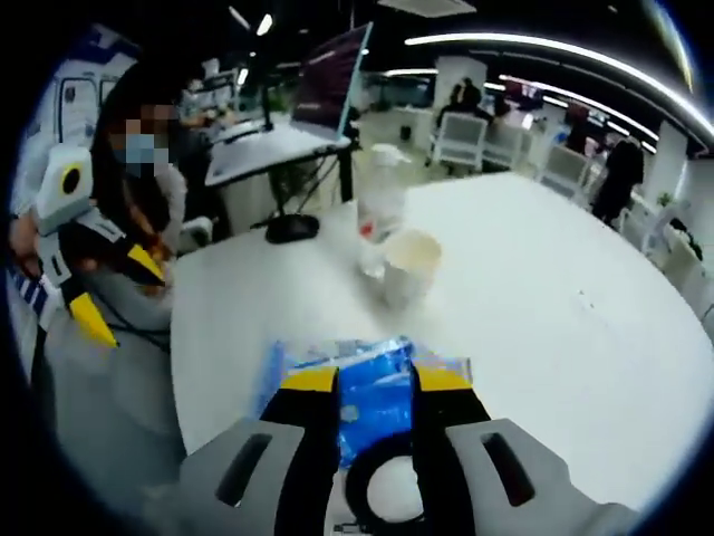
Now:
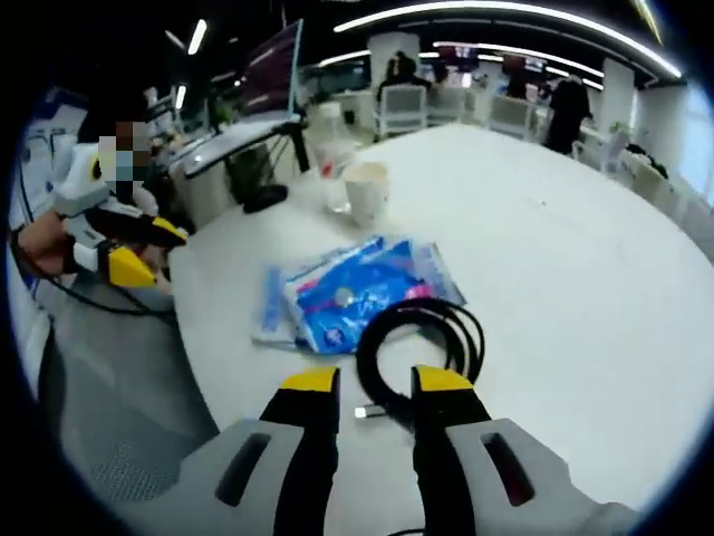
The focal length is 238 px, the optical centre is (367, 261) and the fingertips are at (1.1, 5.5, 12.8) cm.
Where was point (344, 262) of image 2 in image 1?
[360, 365]
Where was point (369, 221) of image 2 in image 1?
[402, 306]
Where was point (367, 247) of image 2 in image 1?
[392, 350]
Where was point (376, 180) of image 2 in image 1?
[420, 267]
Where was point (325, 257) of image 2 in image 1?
[340, 346]
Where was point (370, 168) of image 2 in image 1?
[417, 245]
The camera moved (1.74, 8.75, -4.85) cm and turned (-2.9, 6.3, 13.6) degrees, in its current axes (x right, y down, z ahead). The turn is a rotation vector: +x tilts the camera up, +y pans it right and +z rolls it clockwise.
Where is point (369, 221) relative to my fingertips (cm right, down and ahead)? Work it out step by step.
In image 1: (402, 306)
Lens distortion: small
With the camera's turn undone = (402, 306) rotated by (2.9, -6.3, -13.6) degrees = (384, 287)
Parallax in y = 287 - 221 = 66 px
Pixels from centre = 287 - 261 = 26 px
Depth = (focal length * move down - pixels from centre * move ahead) / parallax = (238 * 8.75 - 26 * (-4.85)) / 66 = (2082.5 - (-126.1)) / 66 = 2208.6 / 66 = 33.5 cm
Right of the camera = (x - centre x) * depth / focal length = (369 - 367) * 33.5 / 238 = 0.3 cm
Down from the camera = (y - centre y) * depth / focal length = (221 - 261) * 33.5 / 238 = -5.6 cm
From the fingertips = (right, down, depth) - fingertips = (0.3, -5.6, 33.5) - (1.1, 5.5, 12.8) = (-0.8, -11.1, 20.7) cm
Between the fingers? no
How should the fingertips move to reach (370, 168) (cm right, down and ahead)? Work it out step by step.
In image 1: (417, 245)
Lens distortion: too large to triangulate
Depth: about 31.8 cm
Right of the camera: about 0.4 cm
Down from the camera: about -13.2 cm
From the fingertips = (right, down, depth) - fingertips = (0.4, -13.2, 31.8) - (1.1, 5.5, 12.8) = (-0.7, -18.7, 19.0) cm
Between the fingers? no
